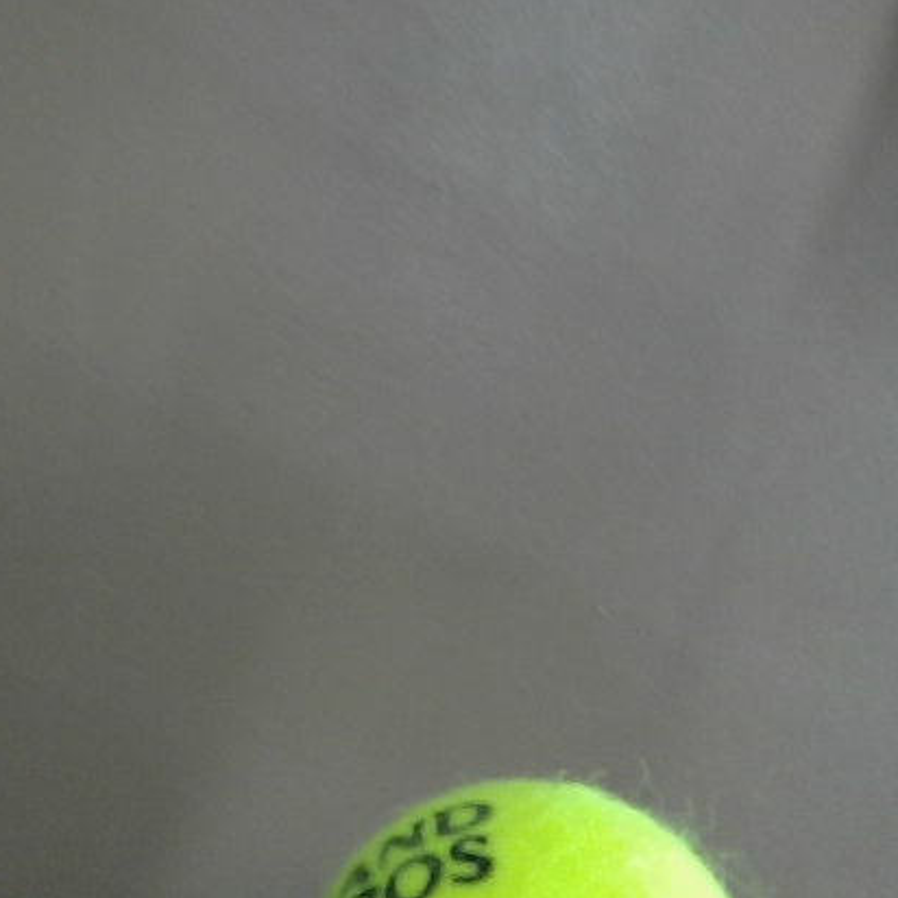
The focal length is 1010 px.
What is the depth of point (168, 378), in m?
0.266
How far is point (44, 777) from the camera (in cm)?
25.3
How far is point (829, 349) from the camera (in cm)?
29.5
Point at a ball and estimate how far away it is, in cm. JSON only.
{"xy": [498, 859], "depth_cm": 14.7}
